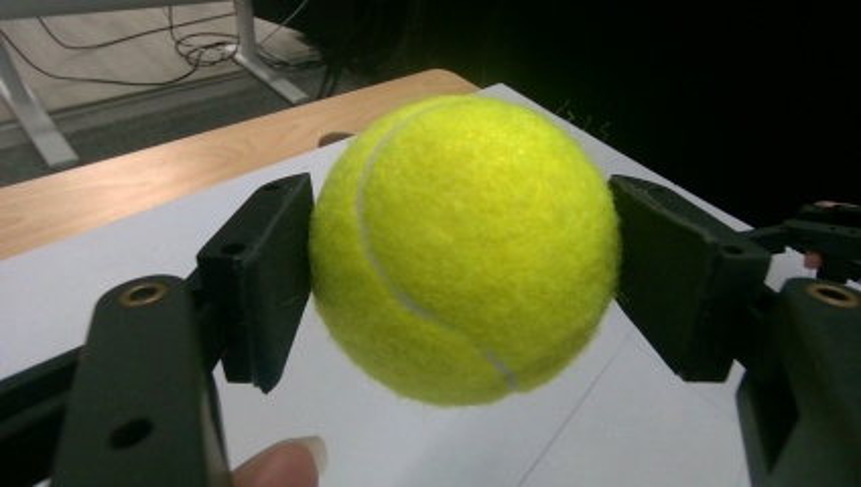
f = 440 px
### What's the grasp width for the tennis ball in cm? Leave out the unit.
6.9

